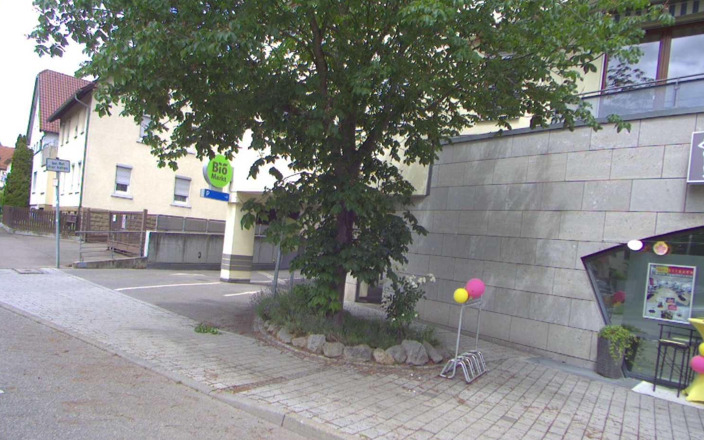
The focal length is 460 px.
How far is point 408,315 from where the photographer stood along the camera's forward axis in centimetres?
754

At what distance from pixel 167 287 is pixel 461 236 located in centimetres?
748

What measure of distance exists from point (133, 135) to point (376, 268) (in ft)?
75.0

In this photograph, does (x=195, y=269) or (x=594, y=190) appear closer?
(x=594, y=190)

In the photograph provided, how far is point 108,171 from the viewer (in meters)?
24.6

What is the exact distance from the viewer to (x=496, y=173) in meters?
9.98

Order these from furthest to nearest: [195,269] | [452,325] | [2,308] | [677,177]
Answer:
[195,269] > [452,325] > [677,177] > [2,308]

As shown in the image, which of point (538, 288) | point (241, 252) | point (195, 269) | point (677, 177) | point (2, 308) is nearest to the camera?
point (2, 308)

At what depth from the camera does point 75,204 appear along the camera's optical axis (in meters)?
25.3

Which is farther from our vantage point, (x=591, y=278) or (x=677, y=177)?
(x=591, y=278)

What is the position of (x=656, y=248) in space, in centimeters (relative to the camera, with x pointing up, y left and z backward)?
(-47, -492, -781)

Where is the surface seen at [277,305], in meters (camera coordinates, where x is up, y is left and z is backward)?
(-1.48, 1.34, -8.21)

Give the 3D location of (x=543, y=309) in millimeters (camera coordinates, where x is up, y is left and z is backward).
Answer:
(-1632, -3597, -8883)

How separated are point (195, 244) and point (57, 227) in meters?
10.9

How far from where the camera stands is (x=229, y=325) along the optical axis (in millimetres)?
8408

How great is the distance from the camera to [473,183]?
408 inches

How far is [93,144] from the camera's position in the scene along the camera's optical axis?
2408cm

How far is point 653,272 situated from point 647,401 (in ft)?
7.47

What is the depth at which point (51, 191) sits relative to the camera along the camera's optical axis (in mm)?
31263

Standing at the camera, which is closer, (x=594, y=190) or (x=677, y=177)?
(x=677, y=177)

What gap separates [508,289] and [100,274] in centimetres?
1035

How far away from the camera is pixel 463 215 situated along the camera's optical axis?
10.5 metres

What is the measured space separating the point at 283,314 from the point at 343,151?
2.70 m
